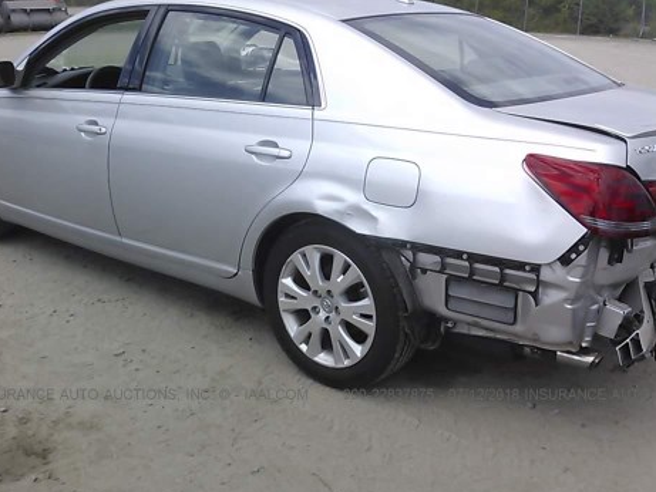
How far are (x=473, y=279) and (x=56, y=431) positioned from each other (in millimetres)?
1762

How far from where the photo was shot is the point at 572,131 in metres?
2.98

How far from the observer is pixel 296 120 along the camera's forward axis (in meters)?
3.54

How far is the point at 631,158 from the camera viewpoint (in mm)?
2885

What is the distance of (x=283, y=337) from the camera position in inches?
146

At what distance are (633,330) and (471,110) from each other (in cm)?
103

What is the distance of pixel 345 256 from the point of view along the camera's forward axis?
3.37m

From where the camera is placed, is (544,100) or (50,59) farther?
(50,59)

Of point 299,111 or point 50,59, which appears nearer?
point 299,111

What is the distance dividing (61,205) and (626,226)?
310 centimetres

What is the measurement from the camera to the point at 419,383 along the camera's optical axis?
370cm

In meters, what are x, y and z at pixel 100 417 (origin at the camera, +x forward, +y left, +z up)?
(3.40, 0.94, -0.71)

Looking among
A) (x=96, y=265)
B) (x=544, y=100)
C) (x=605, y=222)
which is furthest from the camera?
(x=96, y=265)

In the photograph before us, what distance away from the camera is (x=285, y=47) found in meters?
3.71

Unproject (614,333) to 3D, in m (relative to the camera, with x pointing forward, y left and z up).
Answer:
(2.99, -1.05, -0.32)

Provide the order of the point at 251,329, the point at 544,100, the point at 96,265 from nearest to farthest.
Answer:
the point at 544,100 < the point at 251,329 < the point at 96,265

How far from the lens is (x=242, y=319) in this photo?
437 cm

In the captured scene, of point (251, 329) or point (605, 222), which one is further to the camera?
point (251, 329)

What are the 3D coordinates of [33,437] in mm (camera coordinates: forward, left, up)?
(3248, 1165, -757)

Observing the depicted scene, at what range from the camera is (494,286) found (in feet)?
10.00

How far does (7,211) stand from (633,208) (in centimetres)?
375

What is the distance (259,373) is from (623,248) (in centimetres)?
172

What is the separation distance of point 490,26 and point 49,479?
10.1ft
